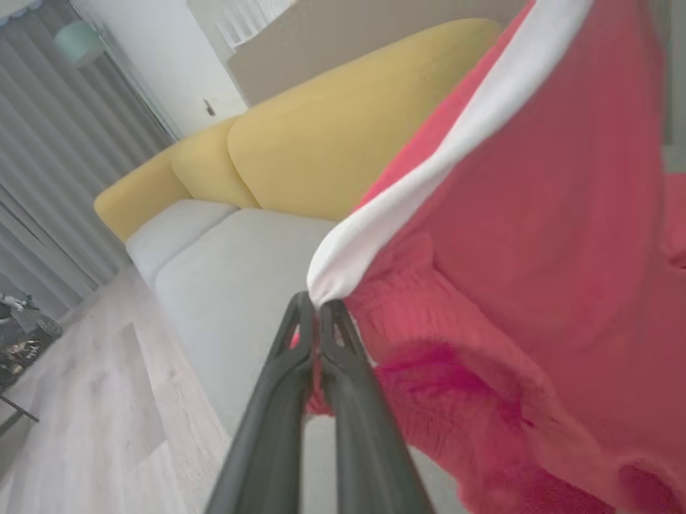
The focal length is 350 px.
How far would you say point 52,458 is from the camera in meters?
1.301

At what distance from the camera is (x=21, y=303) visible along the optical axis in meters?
2.402

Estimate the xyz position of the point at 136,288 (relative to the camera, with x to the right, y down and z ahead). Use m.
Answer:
(-1.575, 0.236, 2.529)

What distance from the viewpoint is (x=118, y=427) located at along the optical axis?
1.270 meters

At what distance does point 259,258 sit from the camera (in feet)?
3.316

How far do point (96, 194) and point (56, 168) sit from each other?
35.1 cm

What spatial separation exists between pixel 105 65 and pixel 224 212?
2.386 m

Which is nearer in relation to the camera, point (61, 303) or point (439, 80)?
point (439, 80)

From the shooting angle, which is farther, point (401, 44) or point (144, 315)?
point (144, 315)

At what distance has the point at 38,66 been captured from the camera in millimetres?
2592

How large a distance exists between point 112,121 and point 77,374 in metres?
2.256

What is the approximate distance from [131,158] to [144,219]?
97.5 cm

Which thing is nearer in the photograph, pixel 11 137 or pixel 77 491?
pixel 77 491

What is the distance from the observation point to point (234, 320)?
81.2 cm

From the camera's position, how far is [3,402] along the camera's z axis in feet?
6.556

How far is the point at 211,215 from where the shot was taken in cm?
171.7

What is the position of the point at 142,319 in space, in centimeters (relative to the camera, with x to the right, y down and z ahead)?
(-121.7, 38.0, 201.2)
